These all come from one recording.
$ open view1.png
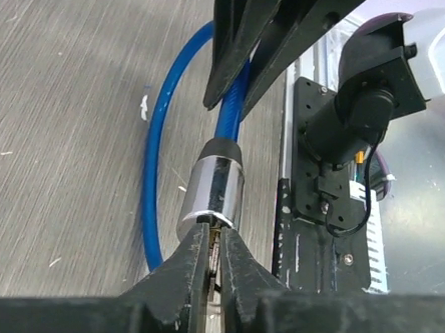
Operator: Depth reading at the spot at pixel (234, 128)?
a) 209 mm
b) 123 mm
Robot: a
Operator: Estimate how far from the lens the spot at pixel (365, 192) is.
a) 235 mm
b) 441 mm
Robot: b
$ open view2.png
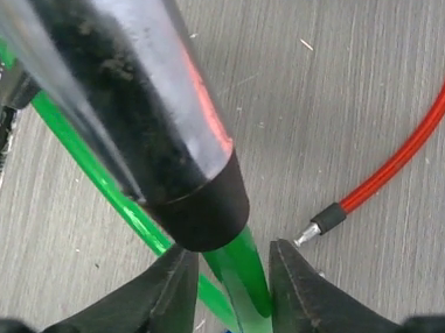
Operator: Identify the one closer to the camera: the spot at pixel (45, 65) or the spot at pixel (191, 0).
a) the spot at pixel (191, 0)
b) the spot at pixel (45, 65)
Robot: b
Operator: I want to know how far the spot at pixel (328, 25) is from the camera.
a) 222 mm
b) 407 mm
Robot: b
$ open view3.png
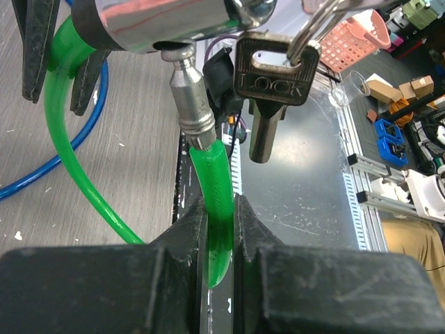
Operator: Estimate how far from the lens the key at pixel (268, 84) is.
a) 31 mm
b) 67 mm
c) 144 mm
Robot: b
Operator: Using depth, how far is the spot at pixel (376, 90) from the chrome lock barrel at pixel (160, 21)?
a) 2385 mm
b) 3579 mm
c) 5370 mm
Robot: b
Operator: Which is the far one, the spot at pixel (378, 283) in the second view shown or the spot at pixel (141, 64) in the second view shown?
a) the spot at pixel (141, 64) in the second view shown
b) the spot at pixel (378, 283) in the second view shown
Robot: b
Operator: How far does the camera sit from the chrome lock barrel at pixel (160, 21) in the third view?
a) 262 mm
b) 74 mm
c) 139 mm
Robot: b
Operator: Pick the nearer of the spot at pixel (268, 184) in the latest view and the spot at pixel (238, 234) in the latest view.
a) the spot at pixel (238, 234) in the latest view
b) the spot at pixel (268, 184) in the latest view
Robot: a
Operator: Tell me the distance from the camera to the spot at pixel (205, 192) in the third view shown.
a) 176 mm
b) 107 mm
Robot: b
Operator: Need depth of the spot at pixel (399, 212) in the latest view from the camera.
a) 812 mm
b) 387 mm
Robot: a
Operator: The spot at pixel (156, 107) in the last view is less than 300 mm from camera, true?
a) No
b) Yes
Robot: a
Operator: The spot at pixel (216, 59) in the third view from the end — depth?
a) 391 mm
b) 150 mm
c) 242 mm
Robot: c
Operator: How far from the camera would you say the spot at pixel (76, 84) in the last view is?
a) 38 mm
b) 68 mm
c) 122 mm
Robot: c
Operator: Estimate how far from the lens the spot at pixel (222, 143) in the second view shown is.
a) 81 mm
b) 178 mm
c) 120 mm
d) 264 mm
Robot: a
